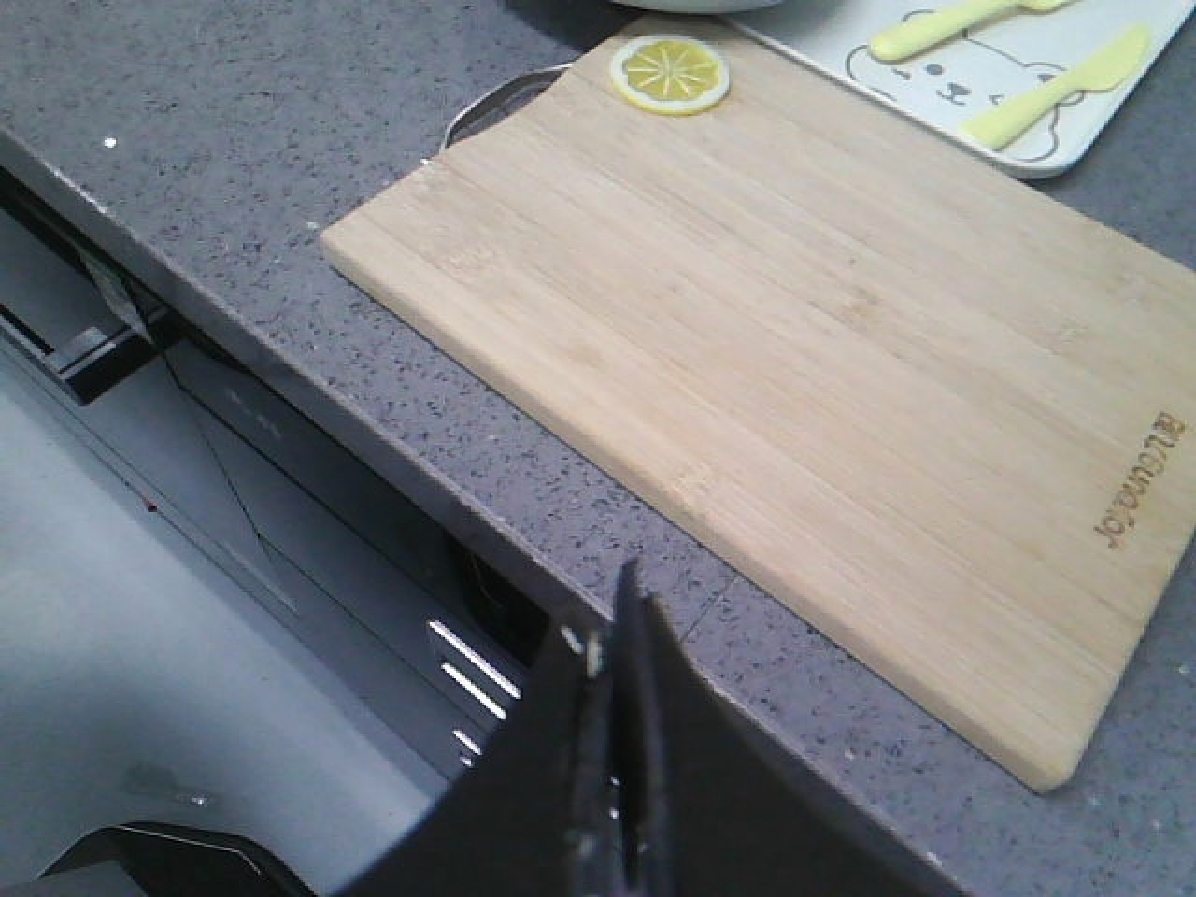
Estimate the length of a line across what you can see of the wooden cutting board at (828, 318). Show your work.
True size ≈ 32.0 cm
Edges: (534, 101), (1171, 573)
Apparent size = sqrt((1171 - 534)^2 + (573 - 101)^2) = 793 px
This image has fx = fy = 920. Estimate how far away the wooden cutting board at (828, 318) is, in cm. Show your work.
Distance = focal length * true size / apparent size = 920 * 32.0 / 793 = 37.1 cm
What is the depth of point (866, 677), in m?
0.305
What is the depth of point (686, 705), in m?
0.088
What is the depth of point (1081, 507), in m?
0.327
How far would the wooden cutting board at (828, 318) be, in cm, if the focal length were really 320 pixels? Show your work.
Distance = focal length * true size / apparent size = 320 * 32.0 / 793 = 12.9 cm
